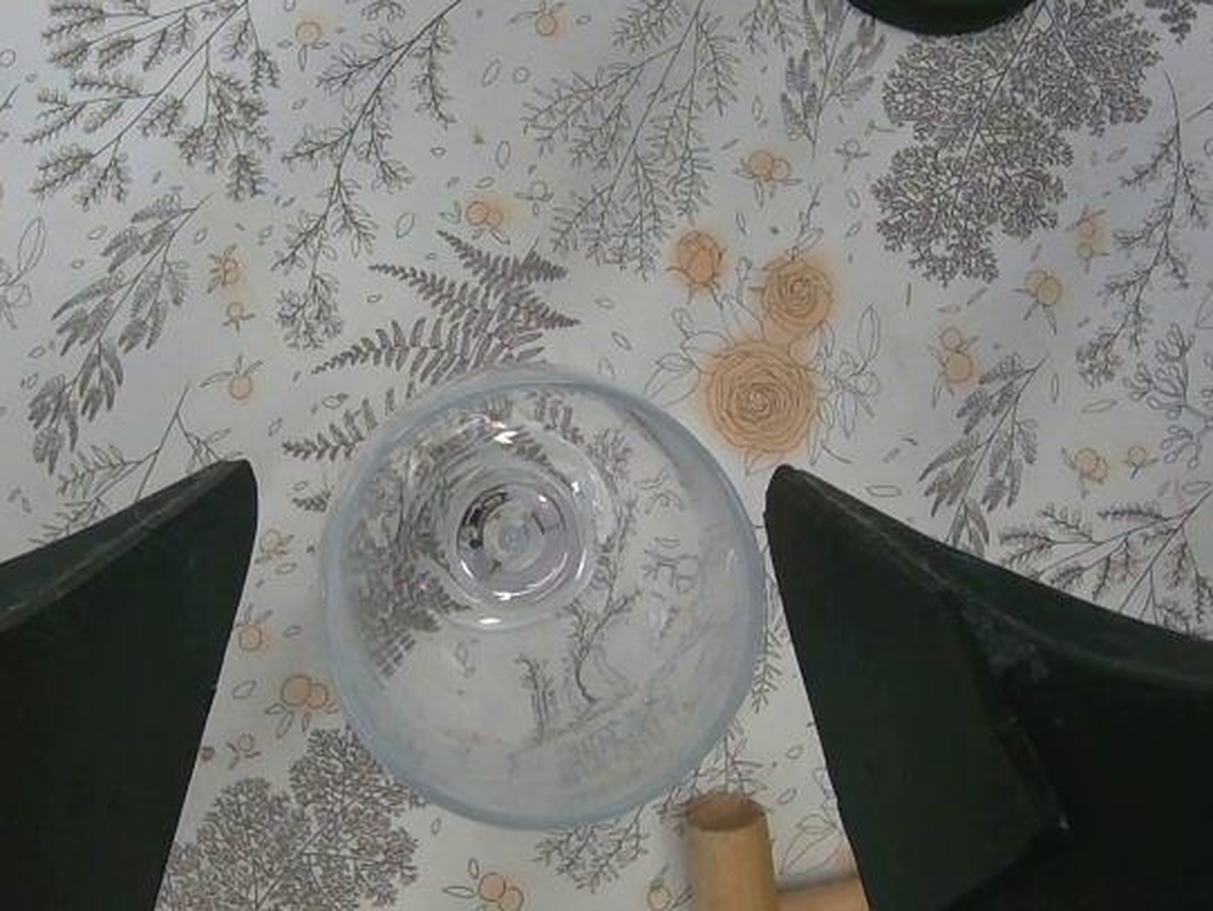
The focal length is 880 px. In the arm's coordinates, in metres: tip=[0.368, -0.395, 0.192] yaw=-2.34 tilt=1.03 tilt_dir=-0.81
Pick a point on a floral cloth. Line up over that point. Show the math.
Floral cloth: pixel (236, 139)
Spot straight below the gripper: (484, 500)
Gap right in the image ≈ -0.093 m
Gap up in the image ≈ 0.130 m
Image right, in the arm's axes = (cos(yaw), sin(yaw)) = (cos(-2.34), sin(-2.34)) = (-0.696, -0.718)
Image up, in the arm's axes = (-sin(yaw), cos(yaw)) = (0.718, -0.696)
Move = gap right × image right + gap up × image up = -0.093 × (-0.696, -0.718) + 0.130 × (0.718, -0.696) = (0.158, -0.024) m
New position = tip + move = (0.368, -0.395) + (0.158, -0.024) = (0.526, -0.419) m
Distance to move = √(0.158² + (-0.024)²) = 0.160 m
Lined up before the move (within 0.02 m)? 0.160 ≥ 0.02, so no
